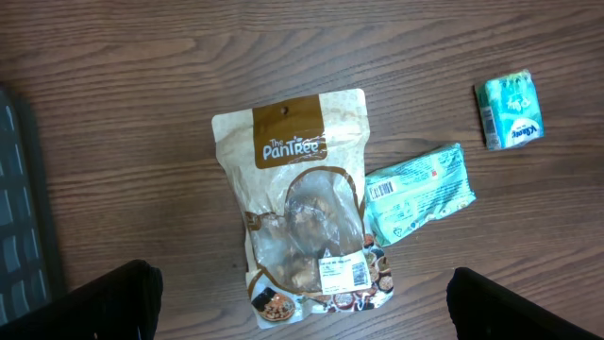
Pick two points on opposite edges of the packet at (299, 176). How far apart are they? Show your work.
Actual span ≈ 21.5 cm
Edge pixels: (285, 100), (324, 312)
Span in the image = √((324 - 285)² + (312 - 100)²) = 216 px
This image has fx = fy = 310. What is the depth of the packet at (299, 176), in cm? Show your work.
Distance = focal length × actual span / span in the image = 310 × 21.5 / 216 = 30.9 cm
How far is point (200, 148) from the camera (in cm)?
31.6
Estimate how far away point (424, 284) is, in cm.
35.4
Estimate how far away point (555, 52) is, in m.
0.351
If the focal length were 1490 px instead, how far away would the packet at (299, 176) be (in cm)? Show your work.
Distance = focal length × actual span / span in the image = 1490 × 21.5 / 216 = 148.3 cm
